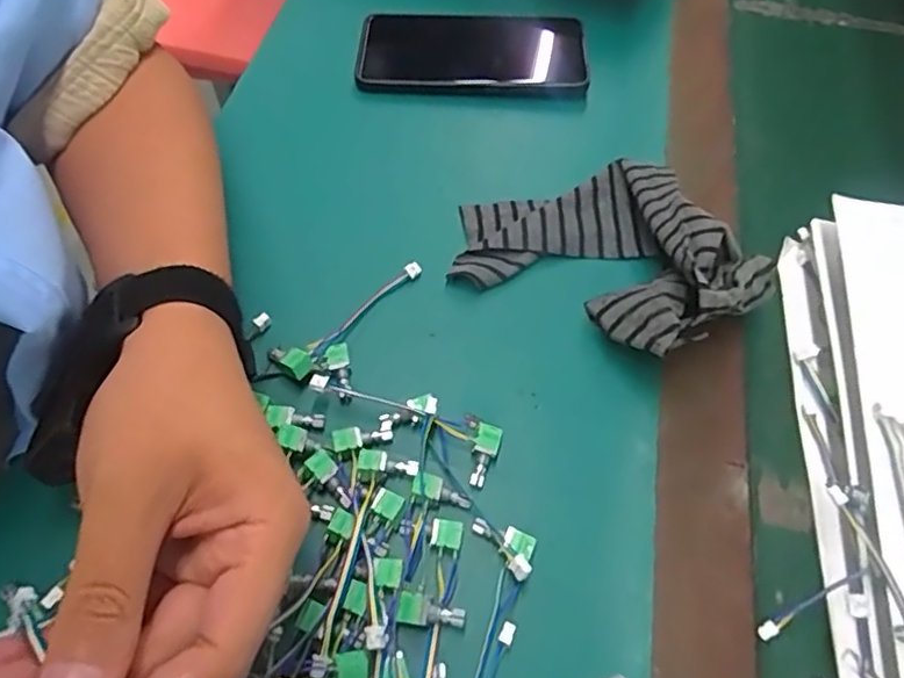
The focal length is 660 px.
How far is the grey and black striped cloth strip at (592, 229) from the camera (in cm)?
36.4
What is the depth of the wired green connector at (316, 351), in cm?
35.7
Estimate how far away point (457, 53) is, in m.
0.47
